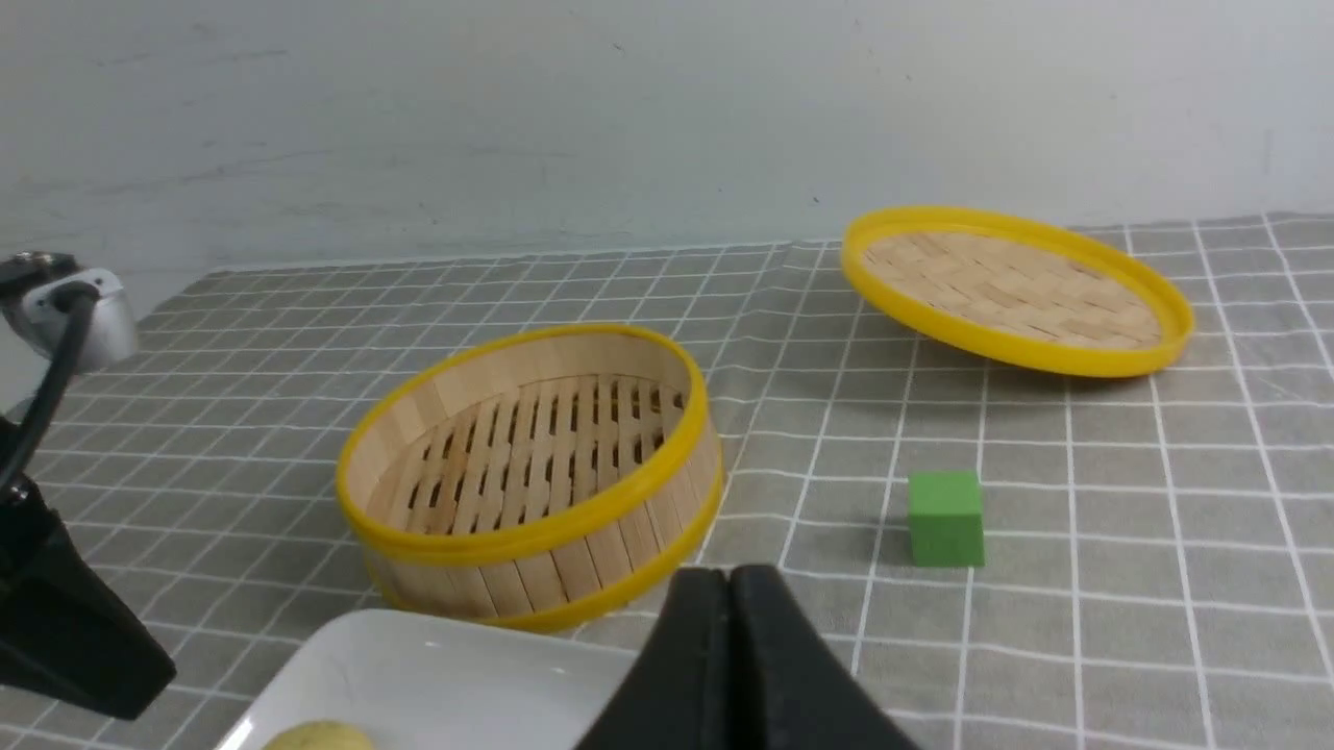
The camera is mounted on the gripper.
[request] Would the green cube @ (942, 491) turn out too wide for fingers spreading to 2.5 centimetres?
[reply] Yep.
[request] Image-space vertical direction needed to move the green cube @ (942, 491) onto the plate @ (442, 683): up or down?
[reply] Down.
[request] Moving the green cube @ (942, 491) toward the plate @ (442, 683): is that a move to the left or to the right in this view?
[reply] Left.
